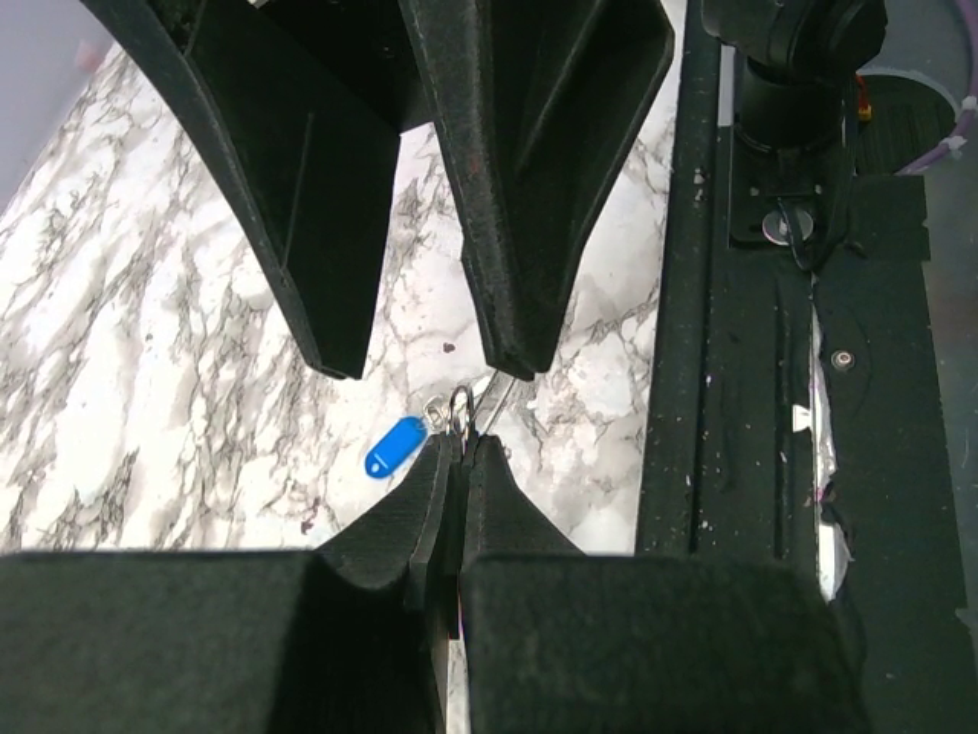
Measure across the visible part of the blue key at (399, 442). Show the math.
True span ≈ 4.9 cm
Opposite edges: (368, 474), (421, 421)
Apparent span = √((421 - 368)² + (474 - 421)²) = 75 px
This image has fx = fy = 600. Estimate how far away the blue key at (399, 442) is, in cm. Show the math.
Depth = focal length · true span / apparent span = 600 · 4.9 / 75 = 39.2 cm
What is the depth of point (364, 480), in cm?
39.5
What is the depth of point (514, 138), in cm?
11.0
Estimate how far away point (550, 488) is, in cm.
36.1
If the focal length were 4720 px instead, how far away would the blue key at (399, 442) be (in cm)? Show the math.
Depth = focal length · true span / apparent span = 4720 · 4.9 / 75 = 308.4 cm
